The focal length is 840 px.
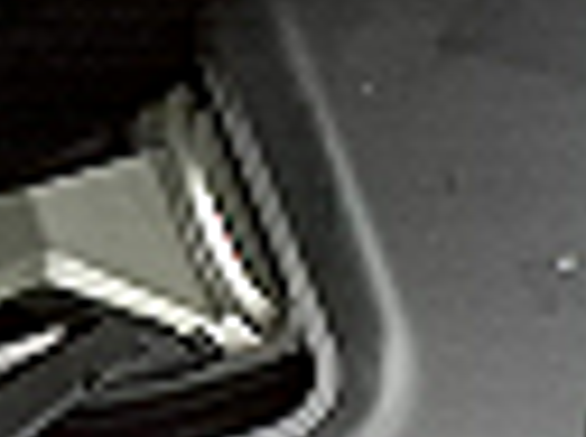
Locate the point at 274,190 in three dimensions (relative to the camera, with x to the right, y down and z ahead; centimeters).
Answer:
(-0.9, -1.2, 38.4)

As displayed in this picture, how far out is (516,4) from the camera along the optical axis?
39.2 cm

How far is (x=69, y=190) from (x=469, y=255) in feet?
0.633

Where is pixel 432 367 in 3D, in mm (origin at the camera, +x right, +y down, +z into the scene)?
(62, 68, 400)

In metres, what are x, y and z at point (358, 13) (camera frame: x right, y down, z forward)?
(0.029, -0.095, 0.405)

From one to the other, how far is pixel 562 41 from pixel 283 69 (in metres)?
0.120

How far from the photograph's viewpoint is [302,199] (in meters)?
0.408

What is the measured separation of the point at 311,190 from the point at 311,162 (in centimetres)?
1.3

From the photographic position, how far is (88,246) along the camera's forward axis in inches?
11.11

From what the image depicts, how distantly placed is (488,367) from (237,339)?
0.386 ft

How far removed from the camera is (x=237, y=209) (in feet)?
1.202

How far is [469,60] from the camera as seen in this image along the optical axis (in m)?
0.396

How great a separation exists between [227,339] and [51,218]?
109 millimetres

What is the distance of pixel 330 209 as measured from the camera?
40.6 centimetres

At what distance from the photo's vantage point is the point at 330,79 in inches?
16.03

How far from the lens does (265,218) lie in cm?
38.2

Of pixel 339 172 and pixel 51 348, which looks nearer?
pixel 51 348

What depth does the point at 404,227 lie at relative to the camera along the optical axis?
40.1 centimetres

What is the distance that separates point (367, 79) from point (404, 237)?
75 mm

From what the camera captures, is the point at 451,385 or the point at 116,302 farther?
the point at 451,385

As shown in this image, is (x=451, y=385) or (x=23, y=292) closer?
(x=23, y=292)
